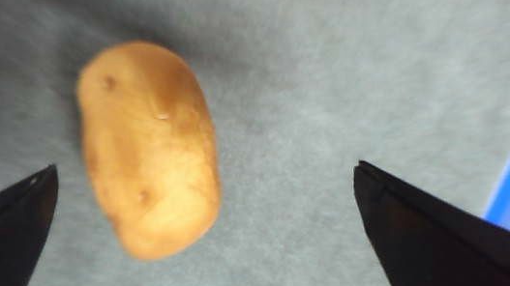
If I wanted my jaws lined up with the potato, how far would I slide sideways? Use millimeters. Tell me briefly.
23 millimeters to the left, approximately.

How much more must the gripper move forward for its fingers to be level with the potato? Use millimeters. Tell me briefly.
Roughly 40 millimeters ahead of the tips.

